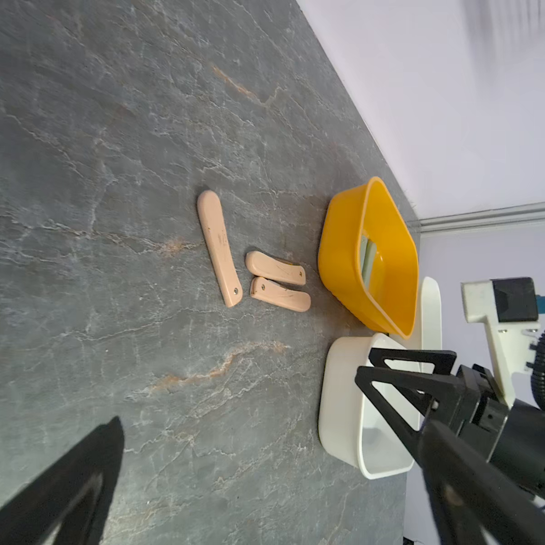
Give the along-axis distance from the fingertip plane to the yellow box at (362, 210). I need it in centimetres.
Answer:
30.4 cm
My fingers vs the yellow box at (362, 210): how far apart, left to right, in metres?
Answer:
Right 0.124 m
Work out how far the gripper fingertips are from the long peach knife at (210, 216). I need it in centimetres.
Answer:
20.1 cm
